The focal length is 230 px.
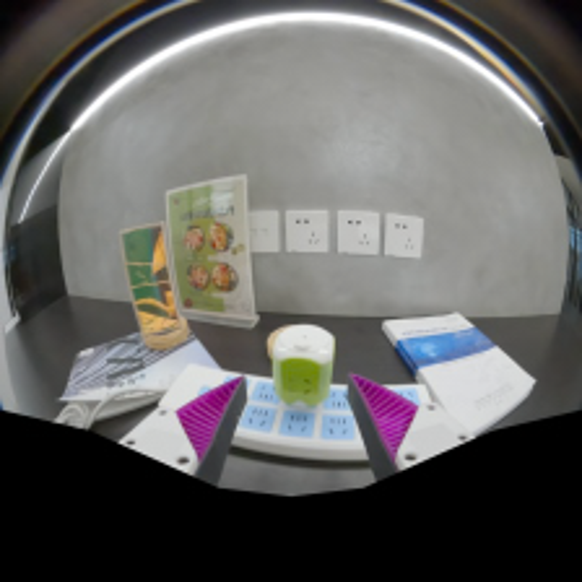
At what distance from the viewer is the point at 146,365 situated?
1.045 feet

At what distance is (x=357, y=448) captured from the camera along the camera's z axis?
0.568 ft

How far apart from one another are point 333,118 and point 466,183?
0.33m

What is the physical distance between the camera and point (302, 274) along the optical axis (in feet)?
1.61

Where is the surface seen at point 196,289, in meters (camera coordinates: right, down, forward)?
(-0.219, -0.002, 0.493)

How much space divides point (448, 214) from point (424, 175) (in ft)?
0.33

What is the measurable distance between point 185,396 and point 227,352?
158 mm

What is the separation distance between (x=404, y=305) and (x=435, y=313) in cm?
9.3

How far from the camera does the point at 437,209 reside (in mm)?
391

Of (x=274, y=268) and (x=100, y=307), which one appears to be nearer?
(x=274, y=268)

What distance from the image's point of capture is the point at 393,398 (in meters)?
0.11

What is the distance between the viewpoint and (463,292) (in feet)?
1.44

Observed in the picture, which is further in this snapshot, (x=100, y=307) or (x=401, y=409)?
(x=100, y=307)

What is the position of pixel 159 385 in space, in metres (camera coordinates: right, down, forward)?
(-0.179, 0.130, 0.251)

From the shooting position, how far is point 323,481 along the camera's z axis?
0.16 m

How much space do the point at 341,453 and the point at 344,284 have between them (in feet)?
1.17

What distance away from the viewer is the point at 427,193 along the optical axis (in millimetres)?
385

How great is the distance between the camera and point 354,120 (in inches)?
14.13

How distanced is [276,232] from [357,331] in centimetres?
26.2

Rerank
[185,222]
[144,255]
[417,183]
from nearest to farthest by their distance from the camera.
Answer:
[144,255] → [417,183] → [185,222]

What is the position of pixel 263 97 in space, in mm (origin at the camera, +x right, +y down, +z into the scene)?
(-62, -430, 362)

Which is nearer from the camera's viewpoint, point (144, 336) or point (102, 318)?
point (144, 336)

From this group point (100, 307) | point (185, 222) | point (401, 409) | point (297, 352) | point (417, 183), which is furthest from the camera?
point (100, 307)
